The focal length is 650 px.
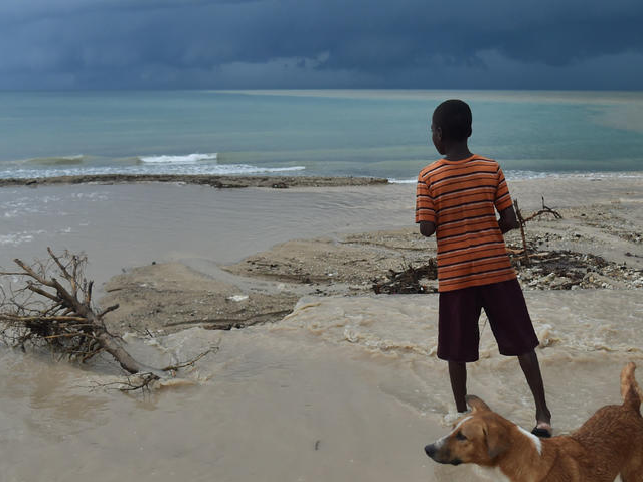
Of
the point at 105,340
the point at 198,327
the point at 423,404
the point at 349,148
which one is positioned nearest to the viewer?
the point at 423,404

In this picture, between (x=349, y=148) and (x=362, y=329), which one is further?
(x=349, y=148)

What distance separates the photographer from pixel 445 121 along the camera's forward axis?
12.6 feet

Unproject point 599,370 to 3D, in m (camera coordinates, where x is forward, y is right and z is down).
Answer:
(5.51, 2.44, 1.14)

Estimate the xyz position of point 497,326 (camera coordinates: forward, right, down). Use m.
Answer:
(4.13, 1.14, 0.56)

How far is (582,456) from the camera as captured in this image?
287 cm

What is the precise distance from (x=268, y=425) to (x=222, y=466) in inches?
24.7

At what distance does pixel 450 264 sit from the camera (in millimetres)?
4045

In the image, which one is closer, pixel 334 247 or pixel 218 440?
pixel 218 440

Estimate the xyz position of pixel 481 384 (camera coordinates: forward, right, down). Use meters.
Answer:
(5.40, 1.35, 1.22)

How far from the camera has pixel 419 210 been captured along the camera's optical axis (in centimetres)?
396

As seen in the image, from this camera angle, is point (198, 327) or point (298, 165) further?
point (298, 165)

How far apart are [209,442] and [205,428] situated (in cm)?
24

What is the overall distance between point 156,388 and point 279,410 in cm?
120

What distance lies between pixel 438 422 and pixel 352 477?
935 mm

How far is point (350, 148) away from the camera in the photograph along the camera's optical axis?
143 feet

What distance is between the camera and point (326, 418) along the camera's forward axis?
5.06 metres

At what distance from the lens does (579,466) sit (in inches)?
112

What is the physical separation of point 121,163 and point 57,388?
30173 mm

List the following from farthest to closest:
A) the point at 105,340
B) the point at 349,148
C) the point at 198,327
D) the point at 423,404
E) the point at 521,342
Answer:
the point at 349,148, the point at 198,327, the point at 105,340, the point at 423,404, the point at 521,342

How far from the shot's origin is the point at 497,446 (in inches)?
105

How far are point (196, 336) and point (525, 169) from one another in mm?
27183

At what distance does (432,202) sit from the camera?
3.94 metres
